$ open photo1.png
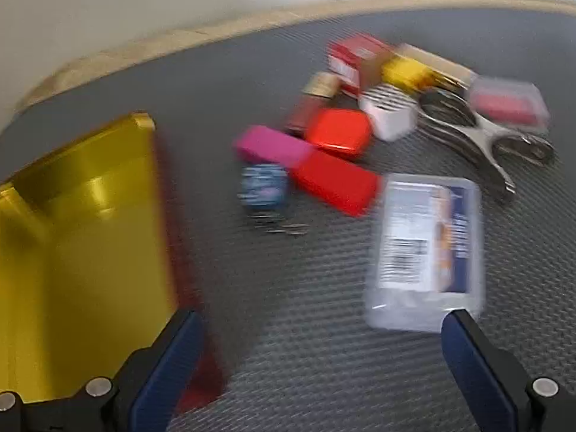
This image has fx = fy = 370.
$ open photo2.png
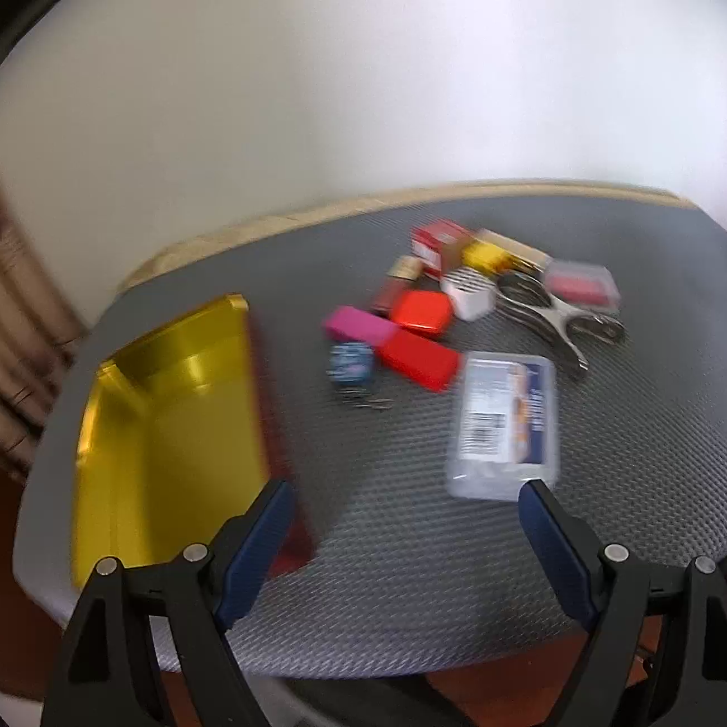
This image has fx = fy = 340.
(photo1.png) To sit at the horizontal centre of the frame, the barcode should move left.
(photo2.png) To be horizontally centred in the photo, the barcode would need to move left.
